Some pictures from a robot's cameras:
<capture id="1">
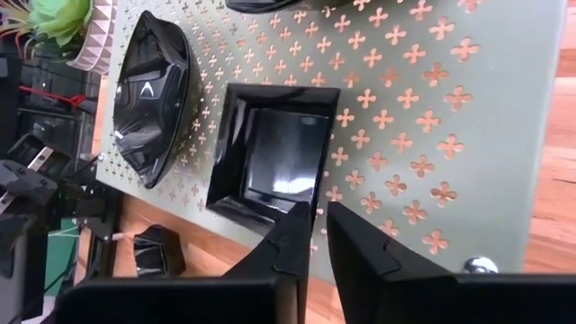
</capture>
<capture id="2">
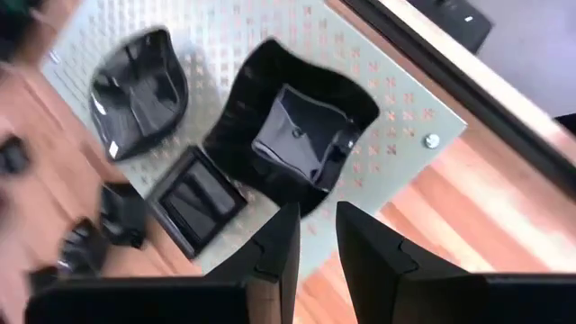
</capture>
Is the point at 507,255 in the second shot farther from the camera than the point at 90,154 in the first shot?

Nope

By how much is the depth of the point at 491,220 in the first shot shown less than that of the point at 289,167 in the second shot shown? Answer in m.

0.105

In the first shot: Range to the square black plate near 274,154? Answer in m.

0.139

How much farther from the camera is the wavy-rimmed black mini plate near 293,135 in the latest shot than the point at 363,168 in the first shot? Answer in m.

0.080

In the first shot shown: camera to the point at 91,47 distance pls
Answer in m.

0.357

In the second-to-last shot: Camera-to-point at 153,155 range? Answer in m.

0.165

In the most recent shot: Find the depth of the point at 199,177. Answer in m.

0.215

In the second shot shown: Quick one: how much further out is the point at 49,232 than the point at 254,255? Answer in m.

0.401

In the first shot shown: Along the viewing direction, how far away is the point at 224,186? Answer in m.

0.146

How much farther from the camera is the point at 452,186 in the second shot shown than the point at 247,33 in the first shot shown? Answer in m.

0.145

